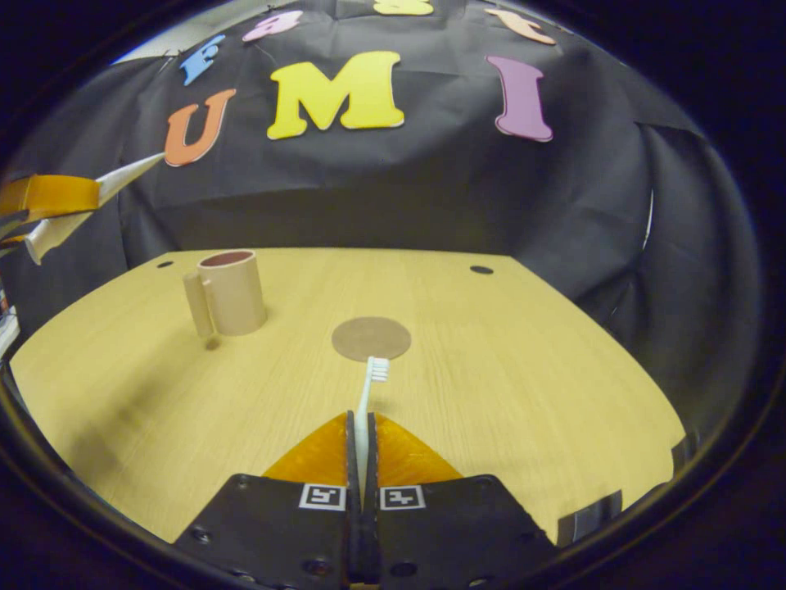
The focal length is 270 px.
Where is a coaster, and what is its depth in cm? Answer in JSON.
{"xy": [366, 337], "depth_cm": 30.5}
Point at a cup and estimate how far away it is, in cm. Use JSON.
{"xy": [223, 285], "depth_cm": 26.1}
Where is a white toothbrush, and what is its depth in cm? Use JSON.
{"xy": [377, 374], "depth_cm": 17.9}
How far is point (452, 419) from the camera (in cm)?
19.3
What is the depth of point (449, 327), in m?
0.327
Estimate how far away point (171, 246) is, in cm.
72.0
